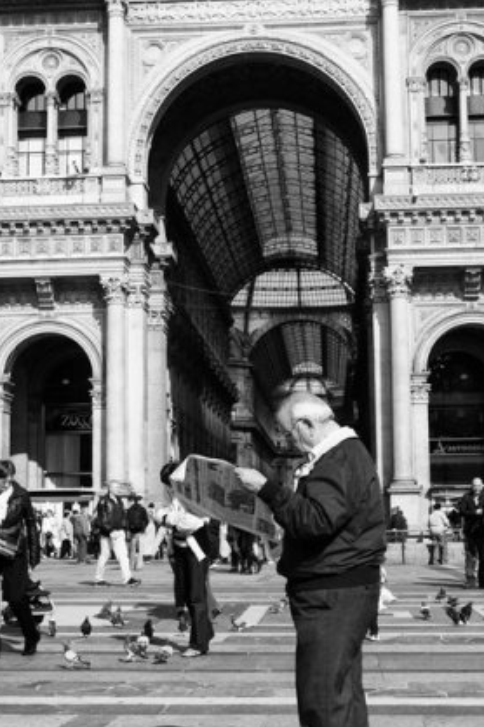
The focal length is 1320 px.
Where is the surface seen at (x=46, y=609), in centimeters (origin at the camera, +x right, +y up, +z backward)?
(-203, -254, -1367)

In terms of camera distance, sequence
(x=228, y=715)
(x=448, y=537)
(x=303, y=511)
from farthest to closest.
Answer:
(x=448, y=537), (x=228, y=715), (x=303, y=511)

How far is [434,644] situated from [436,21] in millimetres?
29599

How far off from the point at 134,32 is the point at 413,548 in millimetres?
17769

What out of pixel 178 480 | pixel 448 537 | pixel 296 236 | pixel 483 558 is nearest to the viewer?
pixel 178 480

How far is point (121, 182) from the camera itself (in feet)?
128

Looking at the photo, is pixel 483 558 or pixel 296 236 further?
pixel 296 236

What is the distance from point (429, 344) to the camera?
38.4 m

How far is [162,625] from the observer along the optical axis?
16035mm

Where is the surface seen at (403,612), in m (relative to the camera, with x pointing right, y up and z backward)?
(2.16, -3.34, -17.78)

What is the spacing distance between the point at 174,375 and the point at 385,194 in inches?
476

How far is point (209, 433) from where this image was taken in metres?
68.1

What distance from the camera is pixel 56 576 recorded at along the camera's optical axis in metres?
27.8

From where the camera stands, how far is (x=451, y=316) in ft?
126

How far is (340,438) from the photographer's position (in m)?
6.23

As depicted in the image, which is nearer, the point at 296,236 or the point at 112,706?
the point at 112,706

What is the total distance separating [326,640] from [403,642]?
8058mm

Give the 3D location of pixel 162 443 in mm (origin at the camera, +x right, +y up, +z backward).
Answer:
(-2464, -2489, -41084)

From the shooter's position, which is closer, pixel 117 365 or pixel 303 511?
pixel 303 511

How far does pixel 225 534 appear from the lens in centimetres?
3373

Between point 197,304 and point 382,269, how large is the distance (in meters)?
21.8

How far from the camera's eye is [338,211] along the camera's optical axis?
2636 inches

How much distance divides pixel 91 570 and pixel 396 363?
11827mm
